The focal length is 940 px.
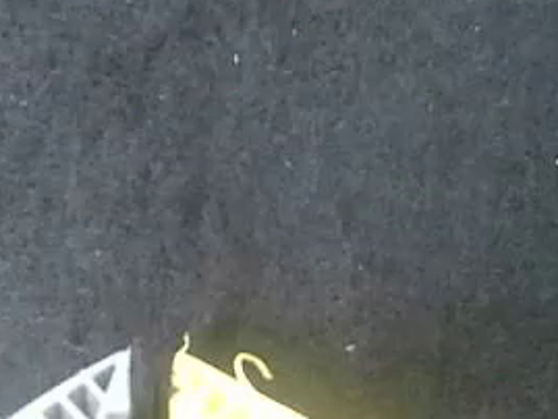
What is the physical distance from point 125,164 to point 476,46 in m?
0.053

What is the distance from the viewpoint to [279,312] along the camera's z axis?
0.437ft

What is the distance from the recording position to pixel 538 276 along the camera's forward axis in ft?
0.444

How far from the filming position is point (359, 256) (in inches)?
5.31

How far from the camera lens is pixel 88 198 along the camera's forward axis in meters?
0.134

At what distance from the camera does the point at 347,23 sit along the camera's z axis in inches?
5.48

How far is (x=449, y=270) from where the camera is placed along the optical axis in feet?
0.443

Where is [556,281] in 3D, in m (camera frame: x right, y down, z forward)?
(0.039, 0.010, 0.135)

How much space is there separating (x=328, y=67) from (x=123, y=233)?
0.038 meters

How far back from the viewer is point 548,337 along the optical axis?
134 millimetres

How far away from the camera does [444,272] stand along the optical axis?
135mm

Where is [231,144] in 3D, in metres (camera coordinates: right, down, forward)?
(-0.007, -0.009, 0.136)

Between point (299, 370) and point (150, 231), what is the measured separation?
29 millimetres

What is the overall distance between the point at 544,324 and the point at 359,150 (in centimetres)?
3.6

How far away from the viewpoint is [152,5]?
0.453ft

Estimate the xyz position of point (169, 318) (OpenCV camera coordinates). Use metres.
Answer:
(-0.016, 0.015, 0.132)

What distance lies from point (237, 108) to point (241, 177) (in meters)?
0.010

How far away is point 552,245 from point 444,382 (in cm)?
2.5
